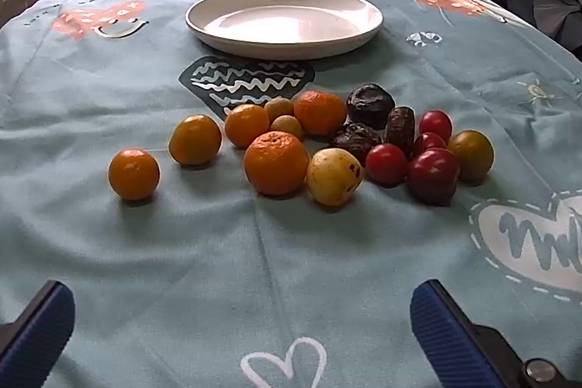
(1) Which word wrongly describes where the yellow-green fruit seen at (470, 154) is relative to the spotted yellow fruit seen at (333, 176), left or right?
Solution: left
(2) A curtain drawn sideways across the camera's view hides the yellow-green fruit seen at (470, 154) sooner than the spotted yellow fruit seen at (333, 176). Was it drawn from the left or right?
Solution: right
